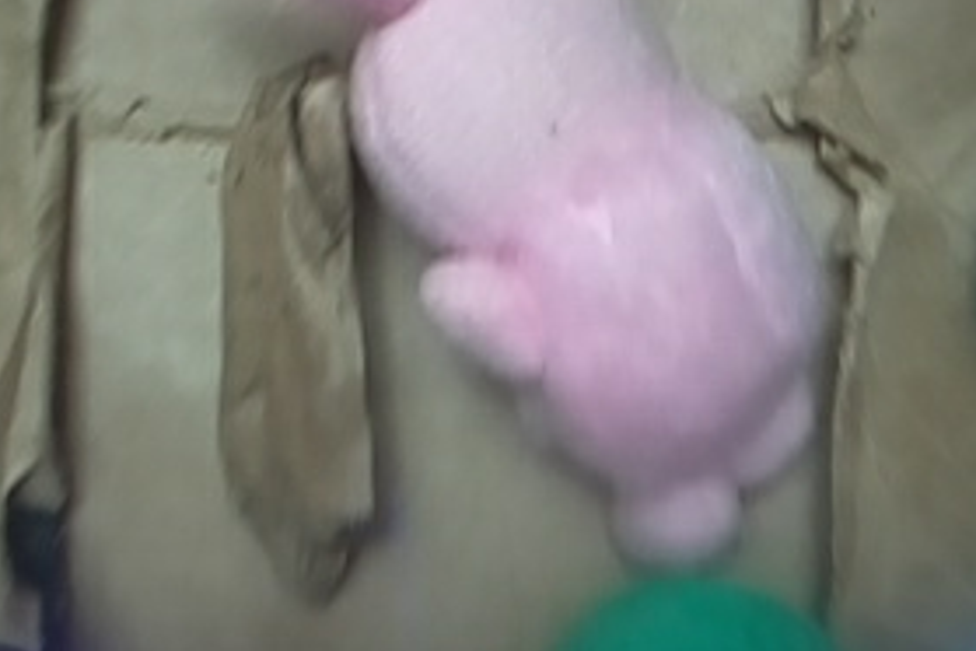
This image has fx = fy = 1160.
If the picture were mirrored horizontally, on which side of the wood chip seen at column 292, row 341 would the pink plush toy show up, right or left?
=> left
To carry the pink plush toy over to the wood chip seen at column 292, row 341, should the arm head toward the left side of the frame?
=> yes
